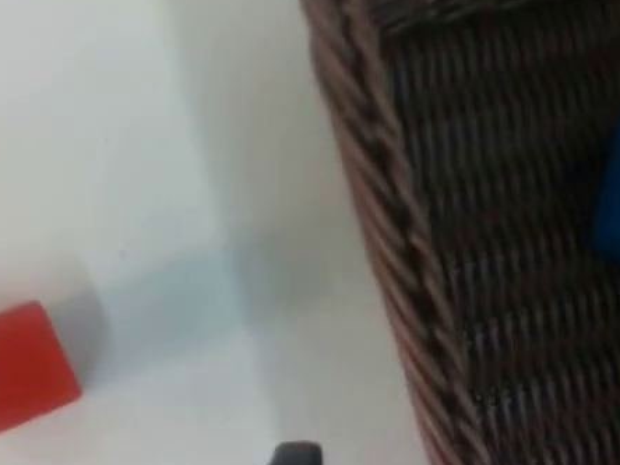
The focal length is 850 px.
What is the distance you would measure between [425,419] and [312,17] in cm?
10.4

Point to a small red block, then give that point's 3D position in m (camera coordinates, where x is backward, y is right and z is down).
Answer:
(4, 372), at (-0.224, -0.078, 0.036)

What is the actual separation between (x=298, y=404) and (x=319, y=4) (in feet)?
0.403

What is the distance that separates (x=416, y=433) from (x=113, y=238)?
11.5 centimetres

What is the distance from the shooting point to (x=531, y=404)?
278 millimetres

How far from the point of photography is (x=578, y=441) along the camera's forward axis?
0.916 ft

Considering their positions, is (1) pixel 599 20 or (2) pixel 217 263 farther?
(1) pixel 599 20

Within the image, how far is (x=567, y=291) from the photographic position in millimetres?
288

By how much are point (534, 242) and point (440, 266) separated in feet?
0.116

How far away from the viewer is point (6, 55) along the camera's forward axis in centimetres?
26.4

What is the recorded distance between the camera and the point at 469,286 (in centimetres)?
27.9

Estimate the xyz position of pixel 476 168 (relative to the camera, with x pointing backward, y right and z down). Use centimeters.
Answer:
(-28.6, 5.6, -2.2)

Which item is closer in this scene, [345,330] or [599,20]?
[345,330]

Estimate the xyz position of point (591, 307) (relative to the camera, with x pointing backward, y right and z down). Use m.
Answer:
(-0.289, 0.096, 0.026)

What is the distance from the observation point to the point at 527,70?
29.7 cm

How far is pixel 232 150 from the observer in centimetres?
27.7

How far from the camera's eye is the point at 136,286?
0.263 meters
